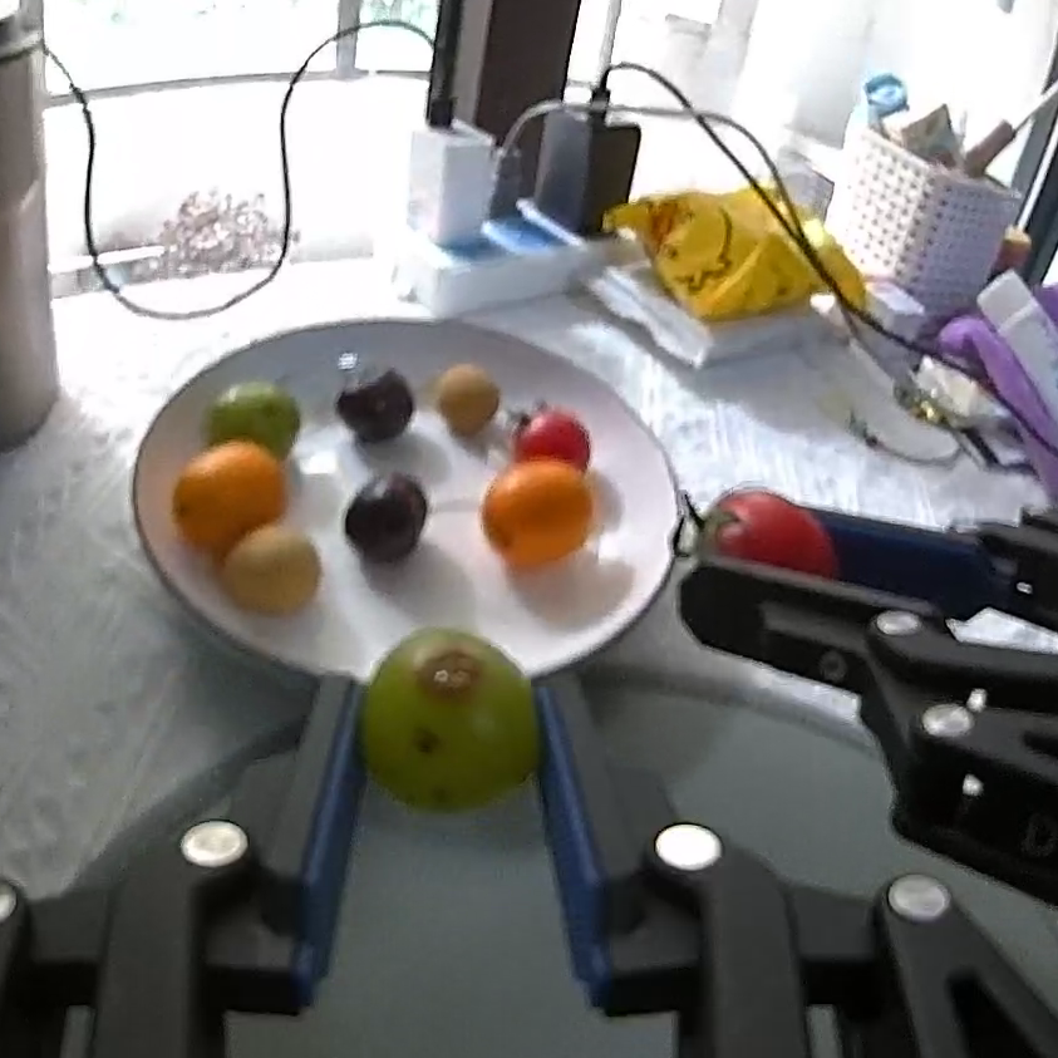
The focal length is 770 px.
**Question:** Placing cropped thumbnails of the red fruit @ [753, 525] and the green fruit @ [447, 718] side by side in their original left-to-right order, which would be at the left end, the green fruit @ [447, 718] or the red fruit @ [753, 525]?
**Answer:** The green fruit

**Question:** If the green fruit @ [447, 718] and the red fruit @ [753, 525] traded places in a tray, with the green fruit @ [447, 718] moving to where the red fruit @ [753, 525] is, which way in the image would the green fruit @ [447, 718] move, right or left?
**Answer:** Right

